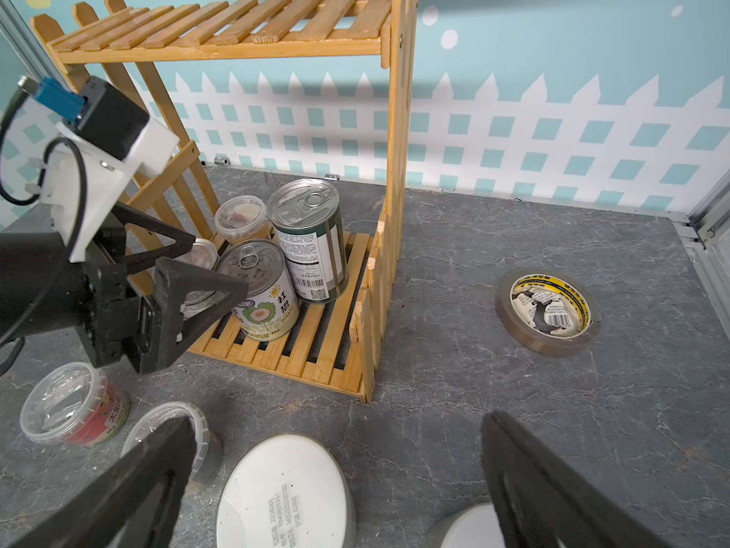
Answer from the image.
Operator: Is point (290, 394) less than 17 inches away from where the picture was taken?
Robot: Yes
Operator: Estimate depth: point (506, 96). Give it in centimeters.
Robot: 45.9 centimeters
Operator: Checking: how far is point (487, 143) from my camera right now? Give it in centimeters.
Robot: 51.1 centimeters
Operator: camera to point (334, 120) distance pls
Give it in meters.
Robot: 0.539 meters
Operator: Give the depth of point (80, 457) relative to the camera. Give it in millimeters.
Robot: 298 millimeters
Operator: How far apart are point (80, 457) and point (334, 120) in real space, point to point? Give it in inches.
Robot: 21.8 inches
